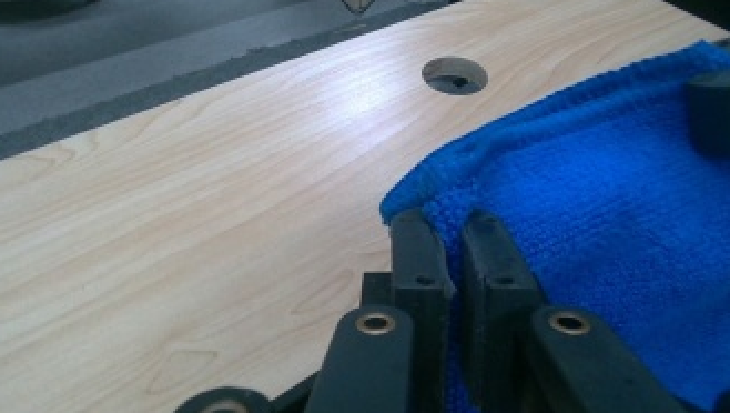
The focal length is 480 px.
Of the surface at (36, 78) and the surface at (440, 65), the one nearer the lens is the surface at (440, 65).
Relative to the camera, the surface at (21, 192) sits at a depth of 0.28 m.
From the viewpoint of this photo, the surface at (38, 38) is 1.46 m away.
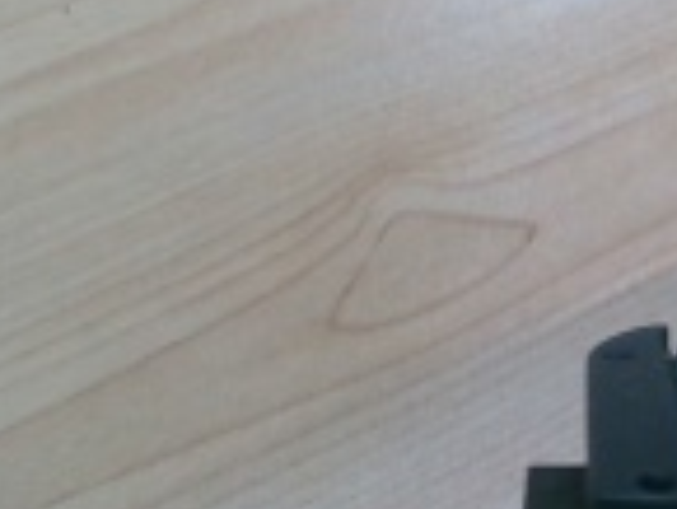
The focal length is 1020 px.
Of the surface at (646, 156) and the surface at (567, 417), the one nearer the lens is the surface at (567, 417).
Relative to the camera, the surface at (492, 212) sits at a depth of 0.14 m.
From the viewpoint of this photo, the surface at (35, 7) is 0.17 m away.
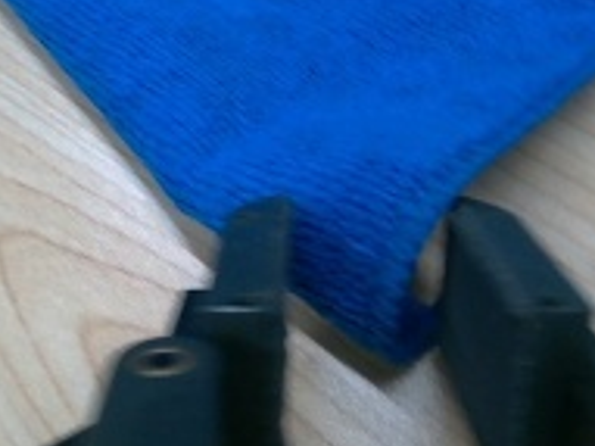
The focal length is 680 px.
Of the surface at (425, 357) and the surface at (163, 104), the one nearer the lens is the surface at (425, 357).
Relative to the camera, the surface at (219, 110) sits at a depth of 0.13 m.
From the viewpoint of this photo, the surface at (116, 151) is 0.14 m away.
